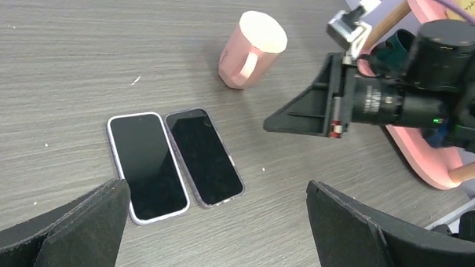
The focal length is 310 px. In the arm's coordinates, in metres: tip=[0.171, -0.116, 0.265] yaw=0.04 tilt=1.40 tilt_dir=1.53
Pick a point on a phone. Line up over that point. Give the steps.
Phone: pixel (142, 151)
Where the gripper would land: (132, 265)
Gap right in the image: about -0.008 m (measured in the arm's xy plane; from this camera angle, the point appears right of the landing spot)
Gap up in the image: about 0.139 m
Image right, in the arm's axes = (cos(yaw), sin(yaw)) = (cos(0.04), sin(0.04)) = (0.999, 0.040)
Image up, in the arm's axes = (-sin(yaw), cos(yaw)) = (-0.040, 0.999)
Move = gap right * image right + gap up * image up = -0.008 * (0.999, 0.040) + 0.139 * (-0.040, 0.999) = (-0.014, 0.139) m
Target = tip + move = (0.171, -0.116) + (-0.014, 0.139) = (0.157, 0.023) m
Length of the move = sqrt((-0.014)^2 + 0.139^2) = 0.140 m
Lined up before moving (within 0.02 m)? 0.140 >= 0.02, so no
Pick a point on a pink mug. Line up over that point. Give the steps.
Pink mug: pixel (257, 42)
Where the gripper would land: (132, 265)
Gap right in the image: about 0.119 m
Gap up in the image: about 0.295 m
Image right, in the arm's axes = (cos(yaw), sin(yaw)) = (cos(0.04), sin(0.04)) = (0.999, 0.040)
Image up, in the arm's axes = (-sin(yaw), cos(yaw)) = (-0.040, 0.999)
Move = gap right * image right + gap up * image up = 0.119 * (0.999, 0.040) + 0.295 * (-0.040, 0.999) = (0.107, 0.299) m
Target = tip + move = (0.171, -0.116) + (0.107, 0.299) = (0.278, 0.183) m
Length of the move = sqrt(0.107^2 + 0.299^2) = 0.318 m
Lined up before moving (within 0.02 m)? 0.318 >= 0.02, so no
